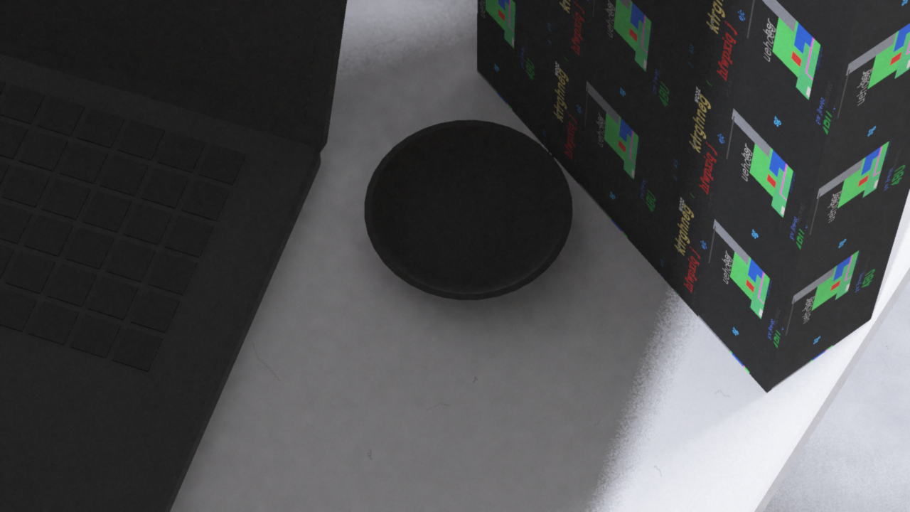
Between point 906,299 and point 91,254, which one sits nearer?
point 91,254

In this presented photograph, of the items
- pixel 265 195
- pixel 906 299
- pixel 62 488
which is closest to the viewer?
pixel 62 488

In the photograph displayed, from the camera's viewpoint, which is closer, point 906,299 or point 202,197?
point 202,197

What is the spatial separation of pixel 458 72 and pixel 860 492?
684mm

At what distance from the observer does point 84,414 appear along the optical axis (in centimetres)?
103.7

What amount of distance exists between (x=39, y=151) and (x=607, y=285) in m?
0.25

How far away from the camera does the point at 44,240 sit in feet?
3.53

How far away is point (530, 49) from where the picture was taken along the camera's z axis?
1.06m

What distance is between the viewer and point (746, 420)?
1048 millimetres

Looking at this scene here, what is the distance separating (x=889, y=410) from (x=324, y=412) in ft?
2.54

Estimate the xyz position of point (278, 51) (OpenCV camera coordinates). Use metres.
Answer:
(-0.075, -0.087, 1.079)

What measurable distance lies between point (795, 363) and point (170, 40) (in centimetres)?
30.1

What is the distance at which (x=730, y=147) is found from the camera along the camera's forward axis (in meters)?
0.95

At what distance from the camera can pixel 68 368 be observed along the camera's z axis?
1047mm

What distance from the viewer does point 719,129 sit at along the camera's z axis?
947 millimetres

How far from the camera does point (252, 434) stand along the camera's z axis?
3.431 ft

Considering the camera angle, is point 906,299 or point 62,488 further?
point 906,299

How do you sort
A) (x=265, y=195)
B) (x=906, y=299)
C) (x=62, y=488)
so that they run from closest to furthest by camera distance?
(x=62, y=488) < (x=265, y=195) < (x=906, y=299)

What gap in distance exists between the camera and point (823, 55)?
33.25 inches

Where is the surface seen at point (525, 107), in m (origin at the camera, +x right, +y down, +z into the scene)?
(0.031, -0.065, 1.105)

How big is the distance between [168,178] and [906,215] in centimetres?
32.0

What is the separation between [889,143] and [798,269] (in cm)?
6.7

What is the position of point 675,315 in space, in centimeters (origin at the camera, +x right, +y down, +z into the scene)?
(9.4, 2.5, 107.2)
